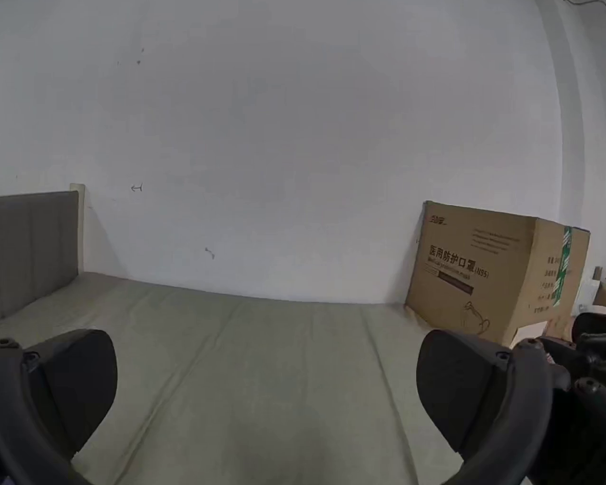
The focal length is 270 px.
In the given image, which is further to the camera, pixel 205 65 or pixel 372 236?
pixel 372 236

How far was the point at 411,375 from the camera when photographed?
2.278 ft

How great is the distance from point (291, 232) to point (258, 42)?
2.666 ft

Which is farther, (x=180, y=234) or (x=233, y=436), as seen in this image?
(x=180, y=234)

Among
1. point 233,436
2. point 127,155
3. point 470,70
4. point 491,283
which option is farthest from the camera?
point 470,70

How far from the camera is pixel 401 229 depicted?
1194 millimetres

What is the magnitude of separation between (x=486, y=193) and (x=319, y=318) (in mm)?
1089

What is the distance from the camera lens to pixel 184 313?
2.757ft

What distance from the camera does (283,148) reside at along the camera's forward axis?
1.017 m

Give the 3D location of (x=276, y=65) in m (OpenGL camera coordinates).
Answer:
(-0.092, 0.712, -0.934)

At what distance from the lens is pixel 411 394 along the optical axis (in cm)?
61.0

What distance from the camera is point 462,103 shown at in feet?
3.669

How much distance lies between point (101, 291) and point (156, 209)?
0.400 metres

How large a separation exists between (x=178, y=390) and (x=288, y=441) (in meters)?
0.258

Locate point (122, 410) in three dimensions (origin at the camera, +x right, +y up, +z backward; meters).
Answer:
(-0.331, -0.345, -0.386)

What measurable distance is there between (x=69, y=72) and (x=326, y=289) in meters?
1.566

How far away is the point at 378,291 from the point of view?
1.234 m

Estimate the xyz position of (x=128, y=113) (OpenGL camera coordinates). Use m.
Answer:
(-0.706, 0.513, -0.857)

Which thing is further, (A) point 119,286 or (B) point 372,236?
(B) point 372,236

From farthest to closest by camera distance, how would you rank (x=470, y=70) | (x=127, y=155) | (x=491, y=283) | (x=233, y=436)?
1. (x=470, y=70)
2. (x=127, y=155)
3. (x=491, y=283)
4. (x=233, y=436)

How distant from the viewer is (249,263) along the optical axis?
108.7 cm

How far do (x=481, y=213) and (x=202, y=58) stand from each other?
48.58 inches

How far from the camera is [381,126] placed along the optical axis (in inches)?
42.25
